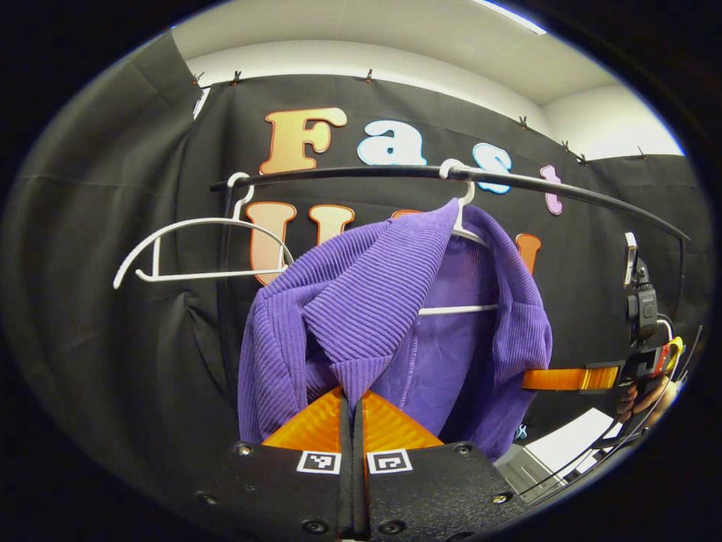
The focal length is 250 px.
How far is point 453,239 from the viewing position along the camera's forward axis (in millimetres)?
253

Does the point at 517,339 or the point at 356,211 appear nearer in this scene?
the point at 517,339

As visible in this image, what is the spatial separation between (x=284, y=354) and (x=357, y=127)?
32.53 inches

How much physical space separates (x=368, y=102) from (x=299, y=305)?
0.915m

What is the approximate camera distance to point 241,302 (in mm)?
706

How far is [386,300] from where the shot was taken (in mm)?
141

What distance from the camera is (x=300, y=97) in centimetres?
64.5

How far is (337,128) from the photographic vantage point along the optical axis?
675 mm

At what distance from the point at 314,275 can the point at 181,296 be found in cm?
75.7

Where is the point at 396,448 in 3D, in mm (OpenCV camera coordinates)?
(15, 79, 70)

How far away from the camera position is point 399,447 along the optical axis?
0.070 m

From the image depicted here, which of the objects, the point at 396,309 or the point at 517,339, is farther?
the point at 517,339

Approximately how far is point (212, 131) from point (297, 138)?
34.7cm

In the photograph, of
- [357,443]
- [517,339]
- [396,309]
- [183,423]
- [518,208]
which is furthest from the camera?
[518,208]

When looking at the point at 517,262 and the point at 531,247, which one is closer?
the point at 517,262

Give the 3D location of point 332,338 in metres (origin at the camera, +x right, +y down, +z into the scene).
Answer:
(-0.016, 0.042, 0.127)

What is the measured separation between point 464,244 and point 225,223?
13.31 inches

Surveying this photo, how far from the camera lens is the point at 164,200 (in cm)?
55.2

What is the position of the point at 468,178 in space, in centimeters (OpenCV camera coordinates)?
(12.4, -12.0, 23.8)

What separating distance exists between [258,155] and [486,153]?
0.821 m

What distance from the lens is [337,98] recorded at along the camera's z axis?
66.6 centimetres

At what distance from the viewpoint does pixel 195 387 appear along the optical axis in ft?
1.997

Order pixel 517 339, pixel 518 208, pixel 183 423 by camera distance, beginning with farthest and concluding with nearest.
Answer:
pixel 518 208 > pixel 183 423 > pixel 517 339
